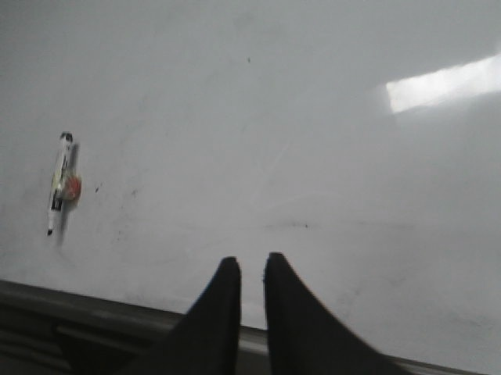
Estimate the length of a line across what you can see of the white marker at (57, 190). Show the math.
Actual span ≈ 13.9 cm
Edge pixels: (50, 235), (67, 132)
Apparent span = √((67 − 50)² + (235 − 132)²) = 104 px
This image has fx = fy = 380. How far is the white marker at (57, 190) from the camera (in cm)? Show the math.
Distance from the camera = focal length × actual span ÷ apparent span = 380 × 13.9 ÷ 104 = 50.8 cm
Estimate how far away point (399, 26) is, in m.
0.333
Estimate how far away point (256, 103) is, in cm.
38.6
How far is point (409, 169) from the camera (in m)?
0.295
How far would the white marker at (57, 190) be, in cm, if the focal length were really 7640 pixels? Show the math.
Distance from the camera = focal length × actual span ÷ apparent span = 7640 × 13.9 ÷ 104 = 1021.1 cm
